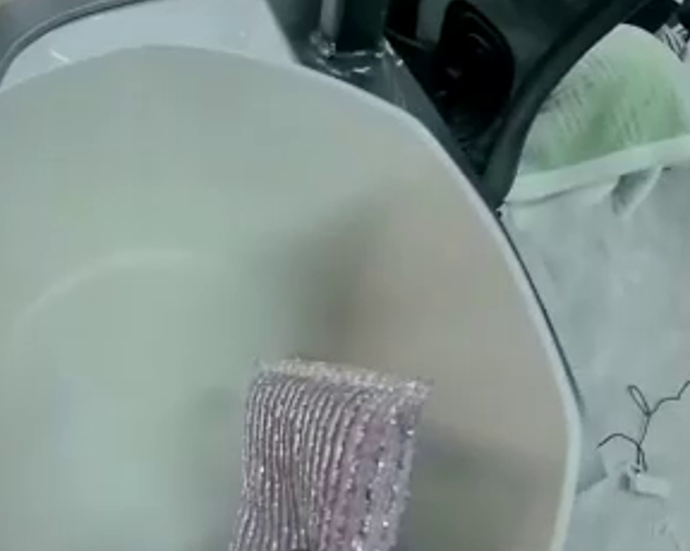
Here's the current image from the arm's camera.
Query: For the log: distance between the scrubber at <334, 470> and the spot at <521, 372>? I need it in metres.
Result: Best guess: 0.063 metres.
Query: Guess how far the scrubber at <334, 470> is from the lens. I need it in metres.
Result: Approximately 0.090 metres.
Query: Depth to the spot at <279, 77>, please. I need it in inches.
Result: Its depth is about 6.0 inches.
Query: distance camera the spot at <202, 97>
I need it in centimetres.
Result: Looks like 16.1 centimetres.
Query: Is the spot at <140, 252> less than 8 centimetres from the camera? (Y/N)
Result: N
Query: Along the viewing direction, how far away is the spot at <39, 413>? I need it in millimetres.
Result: 138 millimetres or so.
